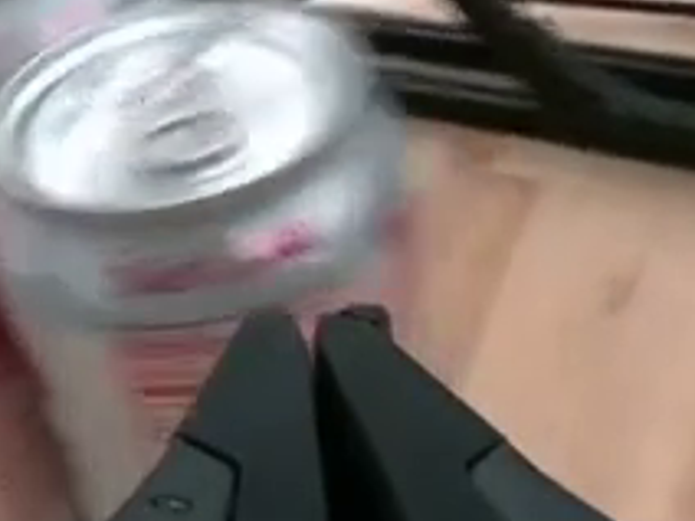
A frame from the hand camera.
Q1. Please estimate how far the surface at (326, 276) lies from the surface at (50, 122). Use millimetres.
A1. About 46 millimetres.

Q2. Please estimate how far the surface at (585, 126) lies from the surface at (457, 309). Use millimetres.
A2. About 141 millimetres.

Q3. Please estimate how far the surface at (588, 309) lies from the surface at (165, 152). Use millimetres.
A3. About 375 millimetres.

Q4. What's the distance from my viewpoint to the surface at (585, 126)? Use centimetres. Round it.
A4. About 57 centimetres.

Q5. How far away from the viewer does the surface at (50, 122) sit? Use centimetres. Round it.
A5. About 15 centimetres.

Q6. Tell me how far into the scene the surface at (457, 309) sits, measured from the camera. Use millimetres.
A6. About 499 millimetres.

